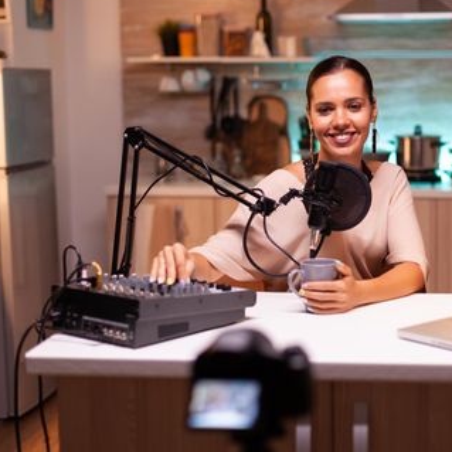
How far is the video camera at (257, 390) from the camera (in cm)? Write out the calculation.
Opposite edges: (190, 389), (313, 389)
Physical size parallel to the image plane ≈ 10.1 cm
Size in the image = 313 − 190 = 123 px
Focal length ≈ 1060 px
Depth = focal length × physical size ÷ size in the image = 1060 × 10.1 ÷ 123 = 87.0 cm
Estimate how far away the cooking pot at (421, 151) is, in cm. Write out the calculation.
Opposite edges: (418, 124), (418, 171)
Physical size parallel to the image plane ≈ 22.8 cm
Size in the image = 171 − 124 = 47 px
Depth = focal length × physical size ÷ size in the image = 1060 × 22.8 ÷ 47 = 514.2 cm
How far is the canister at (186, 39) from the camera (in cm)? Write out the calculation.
Opposite edges: (187, 24), (187, 57)
Physical size parallel to the image plane ≈ 16.4 cm
Size in the image = 57 − 24 = 33 px
Depth = focal length × physical size ÷ size in the image = 1060 × 16.4 ÷ 33 = 526.8 cm
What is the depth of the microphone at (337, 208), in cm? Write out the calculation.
Opposite edges: (311, 158), (311, 258)
Physical size parallel to the image plane ≈ 22.2 cm
Size in the image = 258 − 158 = 100 px
Depth = focal length × physical size ÷ size in the image = 1060 × 22.2 ÷ 100 = 235.3 cm
